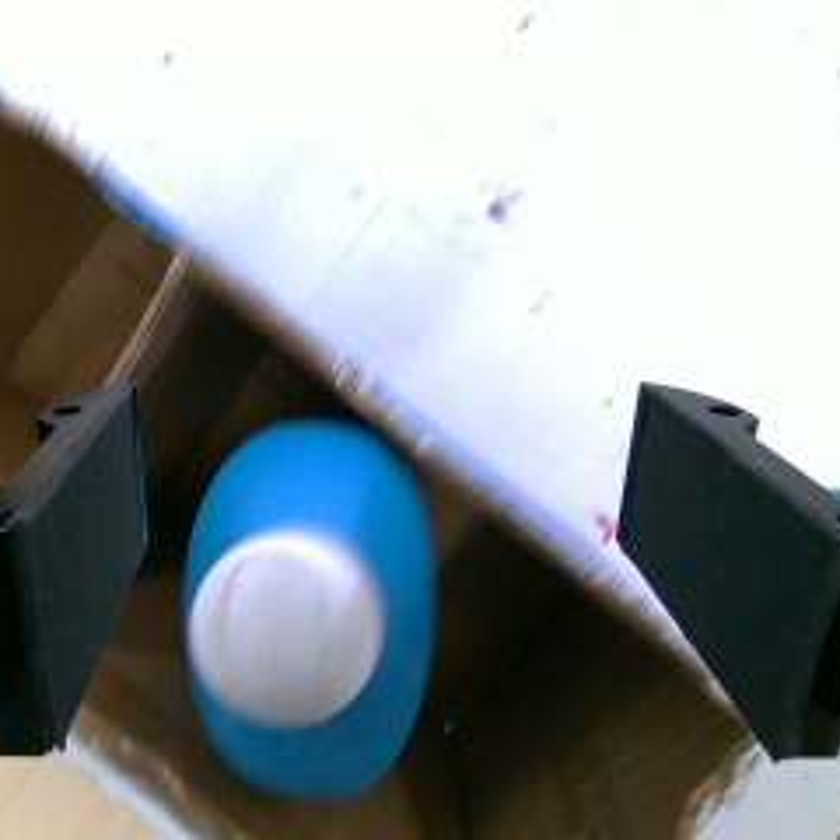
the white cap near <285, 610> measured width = 33 millimetres
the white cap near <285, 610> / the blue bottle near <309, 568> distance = 8 millimetres
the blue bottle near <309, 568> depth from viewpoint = 125 millimetres
